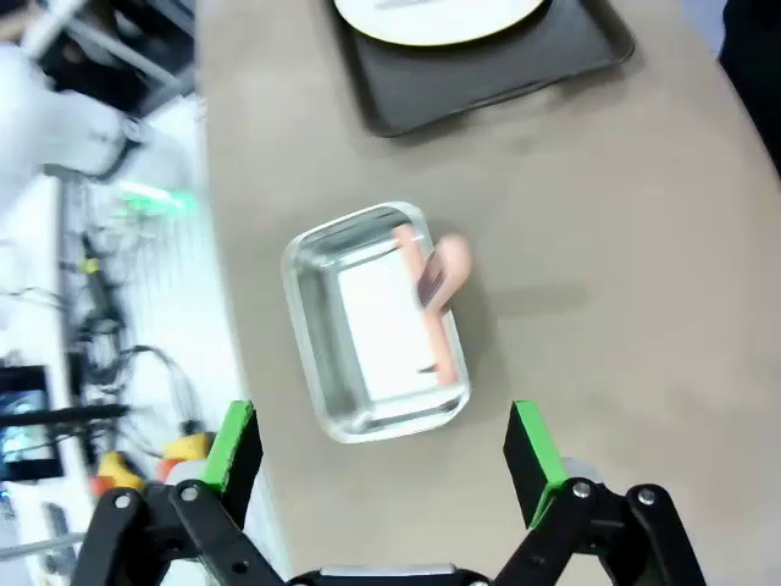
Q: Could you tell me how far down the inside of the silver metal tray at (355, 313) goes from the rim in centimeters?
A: 6
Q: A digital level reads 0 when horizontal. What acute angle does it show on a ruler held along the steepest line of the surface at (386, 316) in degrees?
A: 0
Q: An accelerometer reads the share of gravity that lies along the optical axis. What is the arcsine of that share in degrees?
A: 70
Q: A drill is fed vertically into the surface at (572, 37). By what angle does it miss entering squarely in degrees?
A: 2
